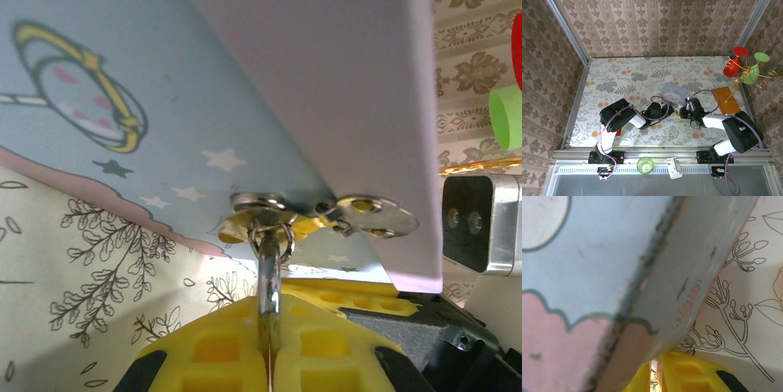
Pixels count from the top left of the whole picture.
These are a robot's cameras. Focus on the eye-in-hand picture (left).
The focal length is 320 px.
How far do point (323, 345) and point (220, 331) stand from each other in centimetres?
2.4

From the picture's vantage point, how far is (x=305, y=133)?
0.161 ft

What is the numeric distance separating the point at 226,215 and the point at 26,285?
45 mm

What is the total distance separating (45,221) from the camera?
6.8 cm

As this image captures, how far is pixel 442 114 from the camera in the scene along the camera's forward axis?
53.2cm

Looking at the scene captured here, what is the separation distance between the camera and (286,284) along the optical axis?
0.457 ft

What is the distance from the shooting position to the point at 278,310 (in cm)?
6.9

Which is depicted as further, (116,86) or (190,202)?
(190,202)

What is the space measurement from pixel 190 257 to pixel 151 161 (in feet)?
0.17

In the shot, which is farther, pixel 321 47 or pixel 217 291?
pixel 217 291

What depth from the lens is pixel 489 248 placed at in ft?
0.42

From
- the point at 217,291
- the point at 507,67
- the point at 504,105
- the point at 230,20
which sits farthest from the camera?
the point at 507,67

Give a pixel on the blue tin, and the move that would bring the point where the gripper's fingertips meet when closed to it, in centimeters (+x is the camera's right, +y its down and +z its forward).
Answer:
[164,98], offset (-1.6, -4.9, -4.7)

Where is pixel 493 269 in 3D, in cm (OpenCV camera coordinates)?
(9.2, 2.9, 12.7)

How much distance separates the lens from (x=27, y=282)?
64 millimetres

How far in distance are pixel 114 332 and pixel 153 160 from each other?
4.8cm

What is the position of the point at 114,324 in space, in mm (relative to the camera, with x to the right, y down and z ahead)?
(-38, 32, 80)

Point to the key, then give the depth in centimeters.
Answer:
[268,282], 7.0 centimeters

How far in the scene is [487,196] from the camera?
0.429 ft
